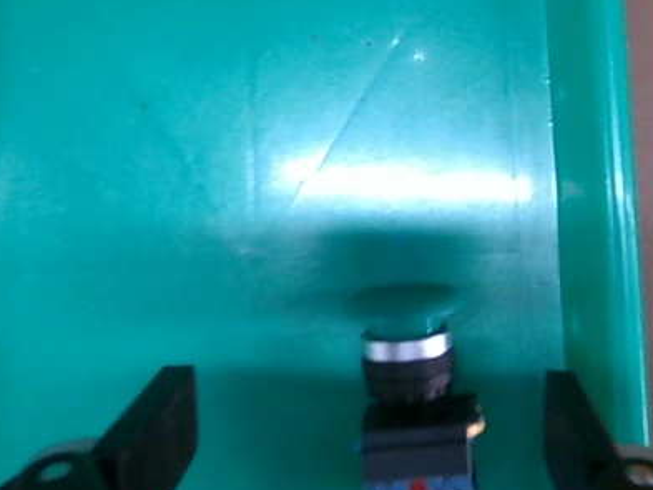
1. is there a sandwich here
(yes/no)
no
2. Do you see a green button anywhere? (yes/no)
yes
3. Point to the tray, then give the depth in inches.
(215, 87), 9.1 inches
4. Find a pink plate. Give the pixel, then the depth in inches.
No pink plate in view, so I can't say.
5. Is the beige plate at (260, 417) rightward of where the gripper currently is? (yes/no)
There isn't a beige plate in this view.
